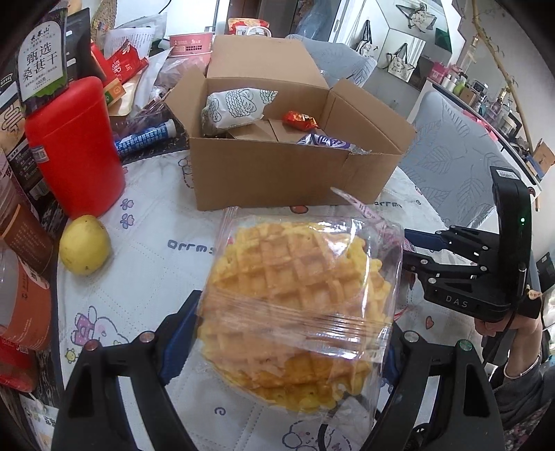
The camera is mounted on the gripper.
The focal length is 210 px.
Taking depth into account, what's the distance between the spot at pixel (145,95) and the spot at pixel (292,109) in mm? Return JSON.
Answer: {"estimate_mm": 270}
When you look at this photo, can you tell me which of the two, the spot at pixel (292,109) or the spot at pixel (145,95), is positioned farther away from the camera that took it? Return JSON.
Answer: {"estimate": "spot at pixel (292,109)"}
camera to the spot at pixel (366,123) distance pls
(in mm) Return JSON.
Answer: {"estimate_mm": 263}
Let me know how far beyond the spot at pixel (149,299) the spot at pixel (184,161) sits along the viewing direction. (in mm) Return JSON.
Answer: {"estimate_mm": 105}
How far away from the viewer does the spot at pixel (394,116) sit in mm? Return JSON.
Answer: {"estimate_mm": 219}
